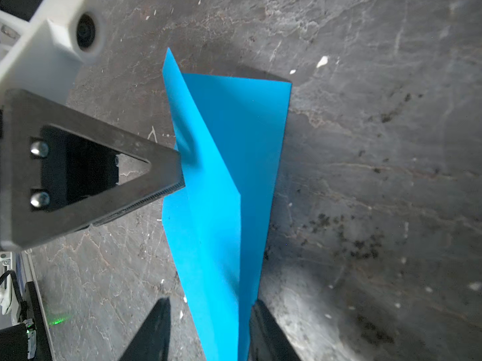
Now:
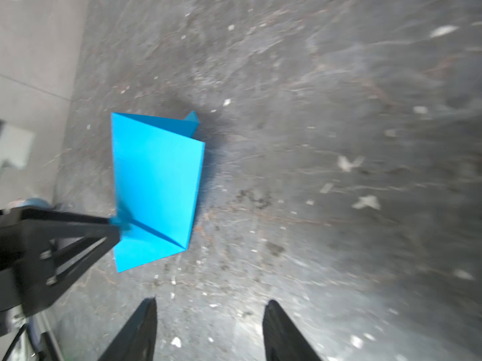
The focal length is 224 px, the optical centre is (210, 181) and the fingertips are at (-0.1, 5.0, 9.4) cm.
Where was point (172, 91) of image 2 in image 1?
[224, 28]
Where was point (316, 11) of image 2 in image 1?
out of view
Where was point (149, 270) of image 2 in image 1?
[154, 269]
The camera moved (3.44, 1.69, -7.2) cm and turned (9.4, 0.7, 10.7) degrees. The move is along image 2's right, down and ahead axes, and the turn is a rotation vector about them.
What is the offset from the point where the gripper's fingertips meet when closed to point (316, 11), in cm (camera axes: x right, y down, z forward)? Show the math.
Same point in image 1: out of view, so can't triangulate
Estimated depth: about 15.9 cm
Right of the camera: about 7.5 cm
Down from the camera: about -11.4 cm
Offset = (right, down, depth) - fingertips = (7.5, -11.4, 15.9) - (-0.1, 5.0, 9.4) = (7.6, -16.4, 6.5) cm
If I closed now, would that point be between the fingertips? no
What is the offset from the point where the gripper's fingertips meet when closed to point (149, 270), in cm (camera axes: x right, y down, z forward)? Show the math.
Same point in image 1: (154, 269)
Lens distortion: small
Without the rotation = (154, 269) rotated by (-9.4, -0.7, -10.7) degrees = (169, 325)
Disparity in y = 325 - 270 = 55 px
Pixels from centre = 325 - 181 = 144 px
Depth = (focal length * move down - pixels from centre * move ahead) / disparity = (224 * 1.69 - 144 * (-7.2)) / 55 = (378.56 - (-1036.8)) / 55 = 1415.36 / 55 = 25.7 cm
Right of the camera: about -7.0 cm
Down from the camera: about 9.6 cm
Offset = (right, down, depth) - fingertips = (-7.0, 9.6, 25.7) - (-0.1, 5.0, 9.4) = (-6.9, 4.6, 16.3) cm
If I closed now, would that point be between the fingertips? no
